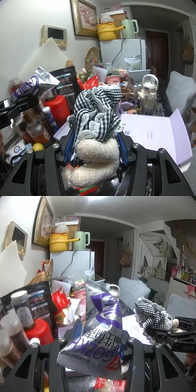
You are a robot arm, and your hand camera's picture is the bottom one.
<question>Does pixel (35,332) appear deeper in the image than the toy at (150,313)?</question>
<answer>yes</answer>
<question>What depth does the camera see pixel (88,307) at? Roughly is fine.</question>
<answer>I'd say 12 centimetres.</answer>
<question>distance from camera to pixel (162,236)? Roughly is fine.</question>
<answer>The depth is 176 centimetres.</answer>
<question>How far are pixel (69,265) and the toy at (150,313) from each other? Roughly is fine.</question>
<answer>Approximately 98 centimetres.</answer>
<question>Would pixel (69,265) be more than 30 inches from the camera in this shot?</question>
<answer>yes</answer>
